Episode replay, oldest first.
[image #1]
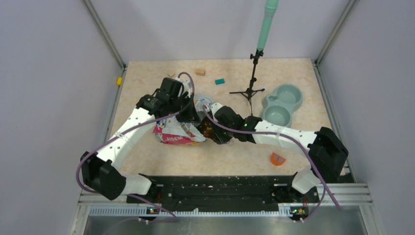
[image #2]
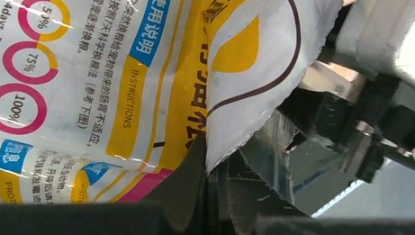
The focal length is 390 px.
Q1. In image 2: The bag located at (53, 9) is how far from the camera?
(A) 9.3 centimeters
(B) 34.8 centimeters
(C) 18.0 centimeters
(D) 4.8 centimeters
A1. (C)

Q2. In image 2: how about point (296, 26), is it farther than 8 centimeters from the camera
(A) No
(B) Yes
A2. (B)

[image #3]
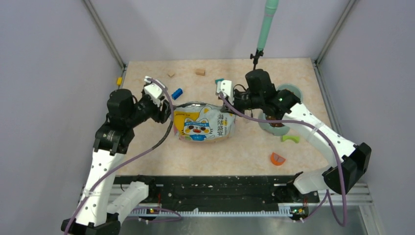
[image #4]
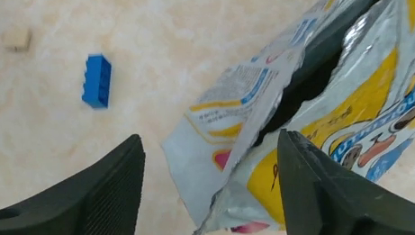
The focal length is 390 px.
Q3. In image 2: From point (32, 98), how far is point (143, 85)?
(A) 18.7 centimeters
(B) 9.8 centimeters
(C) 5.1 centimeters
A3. (C)

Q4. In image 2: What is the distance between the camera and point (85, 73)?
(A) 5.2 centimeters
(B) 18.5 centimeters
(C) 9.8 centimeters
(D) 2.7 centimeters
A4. (B)

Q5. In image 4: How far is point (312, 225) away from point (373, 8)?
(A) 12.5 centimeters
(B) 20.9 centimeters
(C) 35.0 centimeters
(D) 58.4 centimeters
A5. (A)

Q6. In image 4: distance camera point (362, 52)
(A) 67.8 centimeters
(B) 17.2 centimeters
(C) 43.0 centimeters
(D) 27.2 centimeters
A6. (B)

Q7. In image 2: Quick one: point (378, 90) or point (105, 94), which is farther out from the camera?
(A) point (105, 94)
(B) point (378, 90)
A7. (A)

